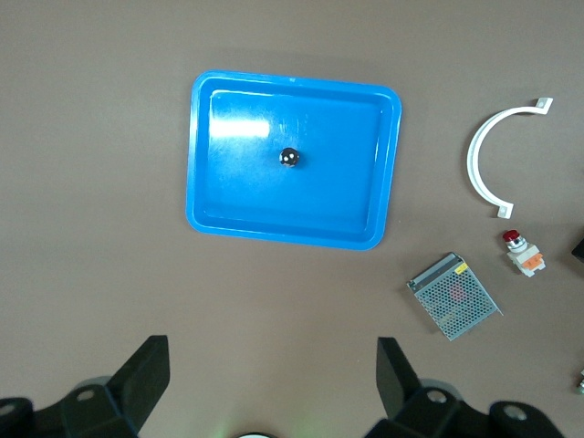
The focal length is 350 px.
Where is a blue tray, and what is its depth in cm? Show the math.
Pixel: (329, 200)
Edge pixels: (188, 148), (392, 170)
Span in pixels = sqrt((392 - 188)**2 + (170 - 148)**2) = 205 px
Physical span ~ 33.3 cm
Distance from the camera = focal length * physical span / span in pixels = 350 * 33.3 / 205 = 56.9 cm
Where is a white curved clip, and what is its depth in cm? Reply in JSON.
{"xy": [544, 102], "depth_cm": 54.8}
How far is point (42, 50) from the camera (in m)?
0.584
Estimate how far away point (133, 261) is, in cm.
64.3
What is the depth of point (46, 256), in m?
0.648
